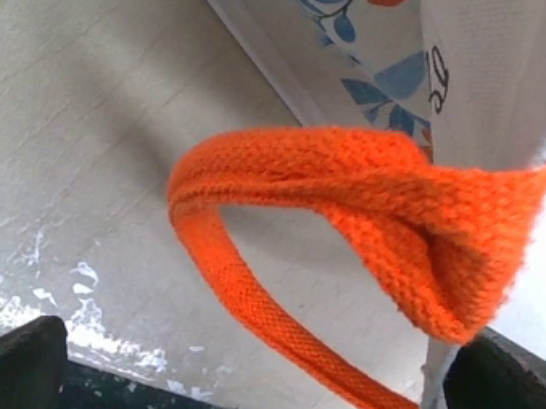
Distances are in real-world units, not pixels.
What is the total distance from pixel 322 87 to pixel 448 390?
0.551 feet

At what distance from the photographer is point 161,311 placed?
0.907 feet

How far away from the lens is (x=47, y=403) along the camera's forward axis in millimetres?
136

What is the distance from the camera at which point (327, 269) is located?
318 millimetres

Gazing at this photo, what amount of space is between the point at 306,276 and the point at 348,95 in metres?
0.093

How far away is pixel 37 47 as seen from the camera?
0.225 meters

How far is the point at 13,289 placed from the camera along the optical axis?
242mm

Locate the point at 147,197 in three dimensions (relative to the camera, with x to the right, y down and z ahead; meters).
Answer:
(-0.052, -0.003, 0.260)

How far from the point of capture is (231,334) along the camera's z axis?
11.72 inches

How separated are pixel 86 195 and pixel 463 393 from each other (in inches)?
6.66

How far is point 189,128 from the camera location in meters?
0.261

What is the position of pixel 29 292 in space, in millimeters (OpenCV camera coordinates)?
(-95, 34, 245)

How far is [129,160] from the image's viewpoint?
252 millimetres

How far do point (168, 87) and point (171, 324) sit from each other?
0.342 feet

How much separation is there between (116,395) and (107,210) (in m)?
0.086

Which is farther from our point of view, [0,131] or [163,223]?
[163,223]

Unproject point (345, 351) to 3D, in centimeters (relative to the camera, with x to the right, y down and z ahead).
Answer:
(4.0, 8.0, 33.9)

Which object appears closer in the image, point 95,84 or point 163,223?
point 95,84

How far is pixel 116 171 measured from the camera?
250 mm
